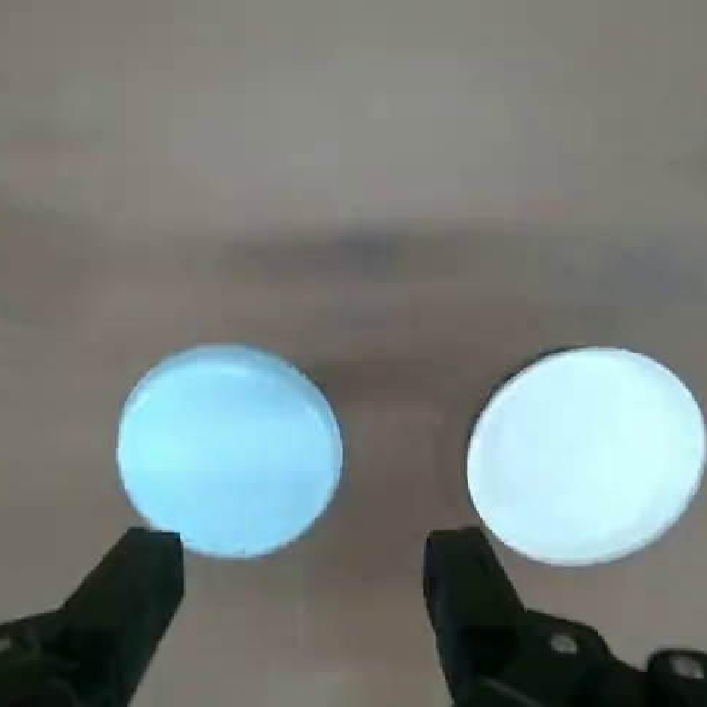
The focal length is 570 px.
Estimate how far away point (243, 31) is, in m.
0.380
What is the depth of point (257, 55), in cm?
38.4
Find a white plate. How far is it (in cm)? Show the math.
Position in the image: (585, 460)
Opposite edges: (467, 456), (706, 456)
Apparent span = 706 - 467 = 239 px
True span: about 18.9 cm
Depth = focal length * true span / apparent span = 570 * 18.9 / 239 = 45.1 cm
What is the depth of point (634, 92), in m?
0.388
